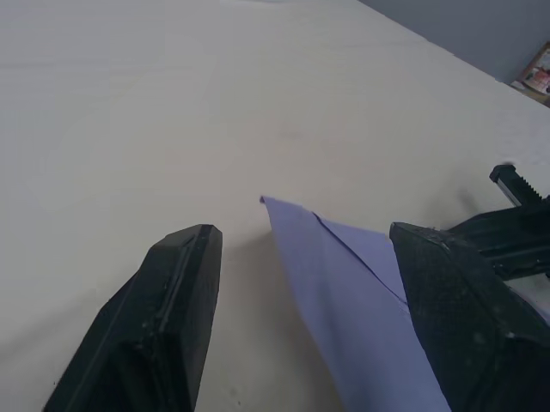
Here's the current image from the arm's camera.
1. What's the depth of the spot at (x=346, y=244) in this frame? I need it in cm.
It's 15.3 cm away.
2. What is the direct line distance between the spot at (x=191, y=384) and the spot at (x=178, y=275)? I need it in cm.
Close to 2.1 cm.
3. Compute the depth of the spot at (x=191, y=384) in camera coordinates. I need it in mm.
It's about 63 mm away.
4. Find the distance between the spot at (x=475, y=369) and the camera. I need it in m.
That's 0.060 m.
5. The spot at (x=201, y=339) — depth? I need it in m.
0.070 m from the camera.
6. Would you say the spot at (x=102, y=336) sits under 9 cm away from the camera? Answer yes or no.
yes
